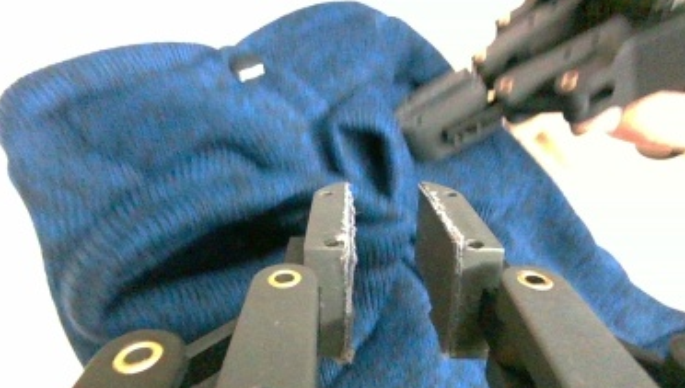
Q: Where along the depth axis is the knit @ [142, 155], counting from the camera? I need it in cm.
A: 11.9 centimetres
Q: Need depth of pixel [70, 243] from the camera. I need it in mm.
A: 99 millimetres
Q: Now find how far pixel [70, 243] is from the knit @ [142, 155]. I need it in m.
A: 0.032 metres
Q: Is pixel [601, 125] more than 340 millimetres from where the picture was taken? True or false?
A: false
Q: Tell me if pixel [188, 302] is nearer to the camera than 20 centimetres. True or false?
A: true
